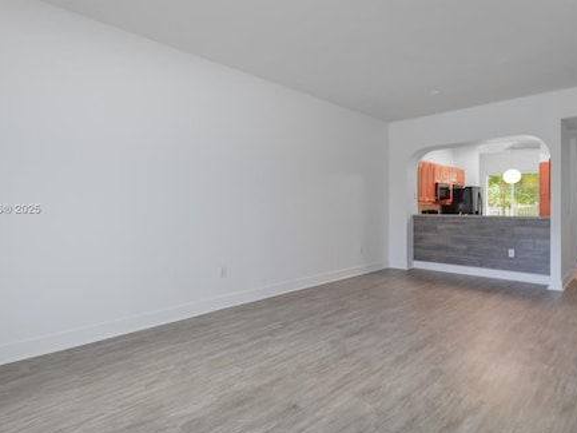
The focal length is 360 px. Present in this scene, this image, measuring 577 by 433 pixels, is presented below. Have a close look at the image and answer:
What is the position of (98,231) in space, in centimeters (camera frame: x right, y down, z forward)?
(-163, 13, 314)

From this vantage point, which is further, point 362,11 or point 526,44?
point 526,44

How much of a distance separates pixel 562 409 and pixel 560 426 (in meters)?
0.21

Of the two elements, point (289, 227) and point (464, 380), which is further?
point (289, 227)

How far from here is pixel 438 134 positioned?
595 cm

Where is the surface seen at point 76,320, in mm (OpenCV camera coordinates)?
(-1738, 849, 3031)

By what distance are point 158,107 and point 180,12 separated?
0.91m

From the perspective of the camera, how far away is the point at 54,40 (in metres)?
2.87

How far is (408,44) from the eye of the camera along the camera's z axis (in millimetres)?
3425

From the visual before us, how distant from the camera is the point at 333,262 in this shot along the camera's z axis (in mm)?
5476

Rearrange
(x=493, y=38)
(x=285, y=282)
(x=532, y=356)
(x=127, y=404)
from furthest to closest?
(x=285, y=282) → (x=493, y=38) → (x=532, y=356) → (x=127, y=404)

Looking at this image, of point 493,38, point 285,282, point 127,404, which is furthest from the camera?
point 285,282

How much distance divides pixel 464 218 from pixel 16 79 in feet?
19.8

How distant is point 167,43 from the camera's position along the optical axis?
3.49 m

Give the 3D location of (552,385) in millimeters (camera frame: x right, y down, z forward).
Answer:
(1680, 1073, 2279)

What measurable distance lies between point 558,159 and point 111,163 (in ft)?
17.8

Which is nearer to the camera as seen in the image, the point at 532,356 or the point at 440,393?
the point at 440,393

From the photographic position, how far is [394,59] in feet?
12.4

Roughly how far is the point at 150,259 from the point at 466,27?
352 cm

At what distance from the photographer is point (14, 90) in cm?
270

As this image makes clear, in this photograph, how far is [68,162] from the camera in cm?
297

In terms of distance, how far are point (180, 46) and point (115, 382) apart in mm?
2979

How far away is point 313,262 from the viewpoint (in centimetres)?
515
